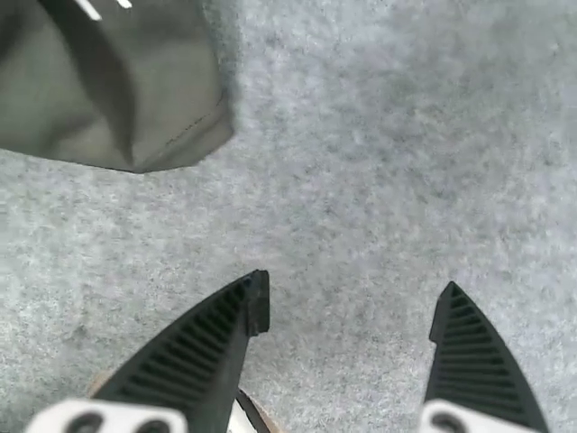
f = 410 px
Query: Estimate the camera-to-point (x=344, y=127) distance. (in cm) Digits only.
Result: 19.4
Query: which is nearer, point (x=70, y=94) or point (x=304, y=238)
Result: point (x=70, y=94)
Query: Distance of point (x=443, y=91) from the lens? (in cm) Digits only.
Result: 19.1
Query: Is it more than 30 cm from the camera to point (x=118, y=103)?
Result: No.
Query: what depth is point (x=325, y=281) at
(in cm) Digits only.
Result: 21.9
